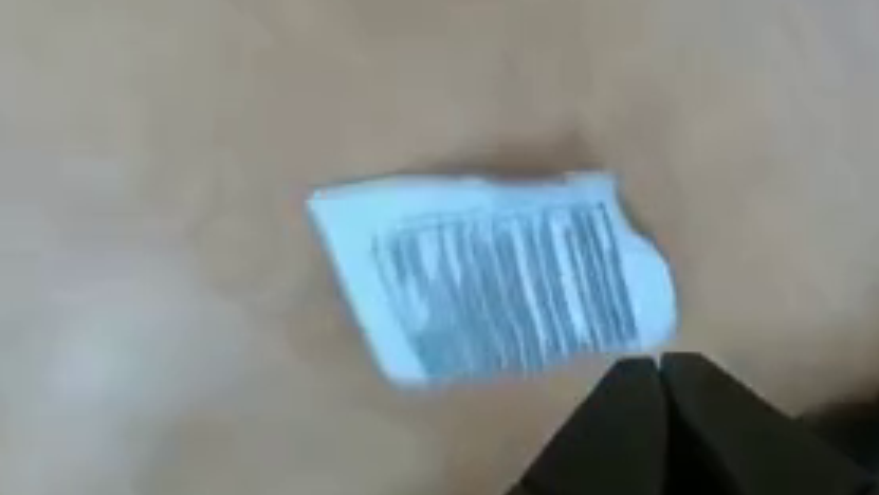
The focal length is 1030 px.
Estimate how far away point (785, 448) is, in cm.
8.0
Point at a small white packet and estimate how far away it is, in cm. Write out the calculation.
Location: (502, 277)
Edge pixels: (345, 290), (654, 250)
Size in pixels = sqrt((654 - 345)**2 + (290 - 250)**2) = 312 px
Physical size ~ 5.5 cm
Distance = focal length * physical size / size in pixels = 1030 * 5.5 / 312 = 18.2 cm
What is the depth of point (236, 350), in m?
0.195
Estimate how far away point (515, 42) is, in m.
0.147
